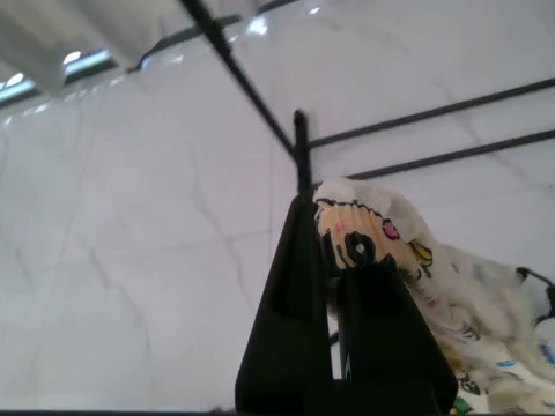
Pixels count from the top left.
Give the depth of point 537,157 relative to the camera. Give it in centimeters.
83.7 centimeters.
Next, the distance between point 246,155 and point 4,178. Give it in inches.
46.2 inches.
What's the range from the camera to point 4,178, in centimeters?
163.7 centimeters.
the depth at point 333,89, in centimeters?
116.0 centimeters.
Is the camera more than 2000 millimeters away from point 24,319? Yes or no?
No.
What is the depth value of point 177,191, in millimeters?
1231 millimeters.
